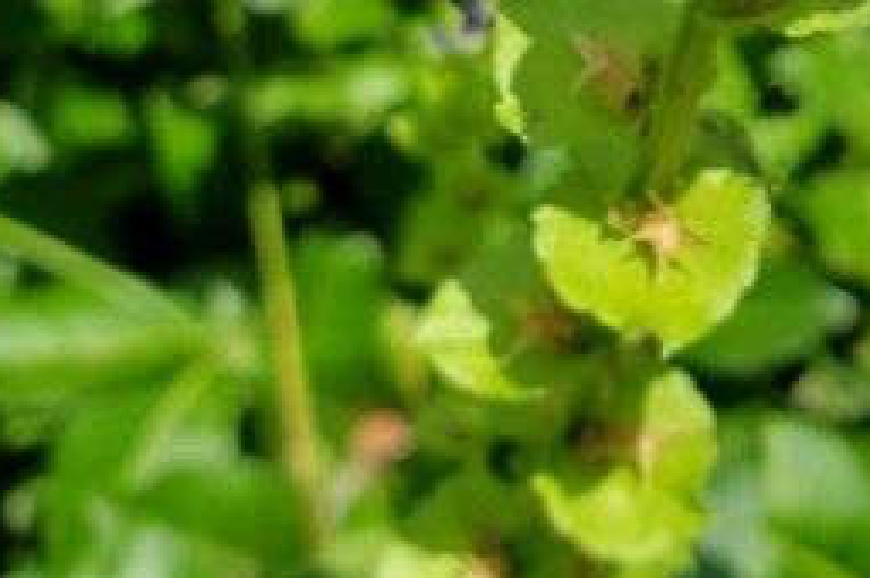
Determine whether the spot at (x=616, y=5) is positioned farther from the camera than the spot at (x=25, y=22). no
The spot at (x=579, y=266) vs the green stem seen at (x=280, y=297): is the first one nearer the camera? yes
Checking: how far is the spot at (x=130, y=396) from my camera right now? Answer in mm. roughly 284 mm
